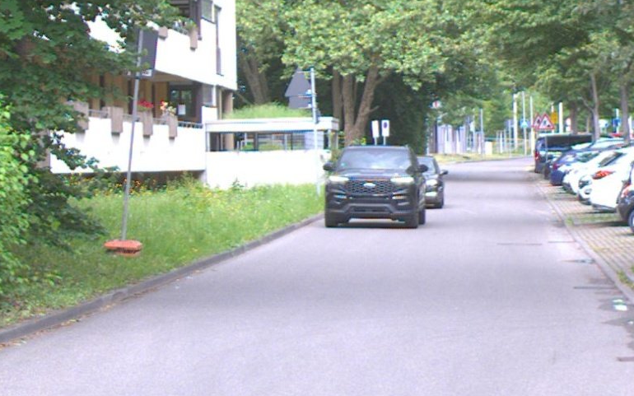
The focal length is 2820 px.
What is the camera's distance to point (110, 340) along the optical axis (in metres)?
25.1

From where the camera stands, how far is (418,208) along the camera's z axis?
195 feet

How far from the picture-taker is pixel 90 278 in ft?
104

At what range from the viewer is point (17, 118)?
1025 inches

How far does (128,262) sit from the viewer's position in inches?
1389

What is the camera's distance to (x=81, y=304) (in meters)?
27.6

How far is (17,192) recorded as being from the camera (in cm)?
2483

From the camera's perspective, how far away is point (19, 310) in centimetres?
2516

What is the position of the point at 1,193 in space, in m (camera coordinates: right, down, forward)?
(-2.75, -0.04, 24.50)

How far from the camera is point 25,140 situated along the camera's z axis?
1018 inches
